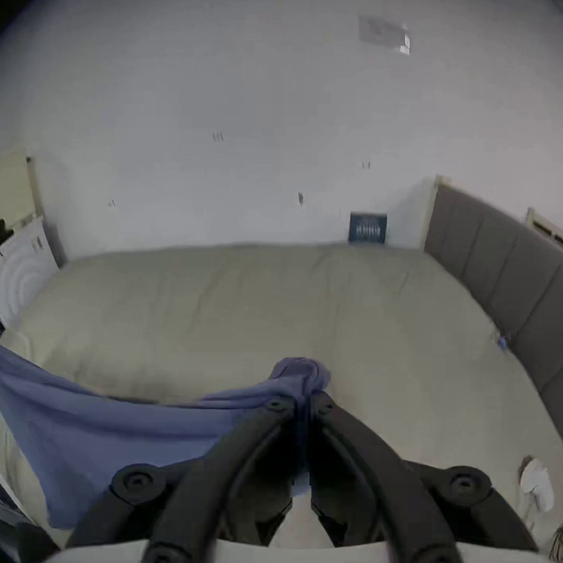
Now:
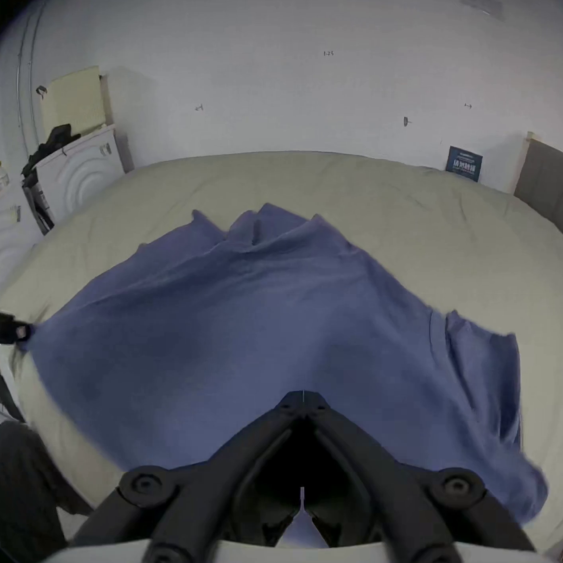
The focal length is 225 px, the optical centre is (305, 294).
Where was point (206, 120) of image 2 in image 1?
[120, 215]
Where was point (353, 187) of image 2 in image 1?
[230, 314]
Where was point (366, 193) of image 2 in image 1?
[240, 322]
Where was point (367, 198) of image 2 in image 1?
[238, 331]
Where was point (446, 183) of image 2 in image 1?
[335, 270]
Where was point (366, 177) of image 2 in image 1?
[249, 290]
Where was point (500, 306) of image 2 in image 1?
hidden
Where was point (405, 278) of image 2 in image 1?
hidden
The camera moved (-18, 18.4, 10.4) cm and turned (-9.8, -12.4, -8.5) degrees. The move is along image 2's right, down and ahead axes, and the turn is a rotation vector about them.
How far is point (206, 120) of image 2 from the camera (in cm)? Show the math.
Match in image 1: (120, 215)
Lens distortion: too large to triangulate
Estimated depth ≈ 82.7 cm
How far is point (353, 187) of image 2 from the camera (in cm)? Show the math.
Match in image 1: (230, 314)
Lens distortion: too large to triangulate
Estimated depth ≈ 48.3 cm
